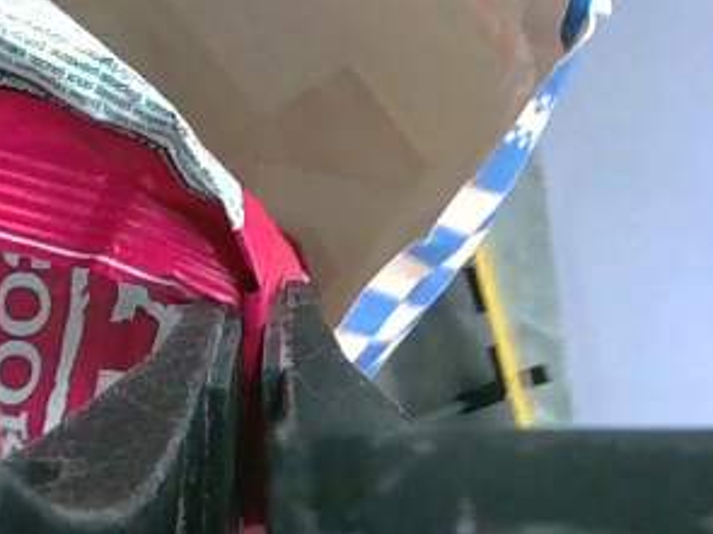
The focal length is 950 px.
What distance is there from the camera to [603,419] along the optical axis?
0.727m

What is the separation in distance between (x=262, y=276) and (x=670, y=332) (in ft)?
2.016

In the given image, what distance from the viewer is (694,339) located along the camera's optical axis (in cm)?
68.5

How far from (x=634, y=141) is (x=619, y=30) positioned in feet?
0.314

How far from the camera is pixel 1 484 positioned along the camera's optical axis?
34mm

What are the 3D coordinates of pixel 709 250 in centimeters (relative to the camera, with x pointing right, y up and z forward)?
(24.8, 1.3, 68.6)

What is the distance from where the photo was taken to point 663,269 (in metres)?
0.709

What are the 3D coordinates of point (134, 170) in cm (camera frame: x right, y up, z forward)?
(-3.0, 1.3, 12.7)

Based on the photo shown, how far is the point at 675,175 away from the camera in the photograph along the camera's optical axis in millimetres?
712

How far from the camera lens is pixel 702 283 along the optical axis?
0.688 meters

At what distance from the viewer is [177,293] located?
13.1 cm

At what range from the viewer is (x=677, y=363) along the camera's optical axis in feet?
2.270

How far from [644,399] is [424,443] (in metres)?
0.706

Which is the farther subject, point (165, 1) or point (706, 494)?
point (165, 1)

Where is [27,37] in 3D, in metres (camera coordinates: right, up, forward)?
(-0.041, 0.028, 0.114)

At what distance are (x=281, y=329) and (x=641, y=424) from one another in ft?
2.080

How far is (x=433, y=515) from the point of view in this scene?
0.034 m

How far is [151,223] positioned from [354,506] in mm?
99

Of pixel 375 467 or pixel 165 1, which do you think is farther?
pixel 165 1

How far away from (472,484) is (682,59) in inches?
29.30
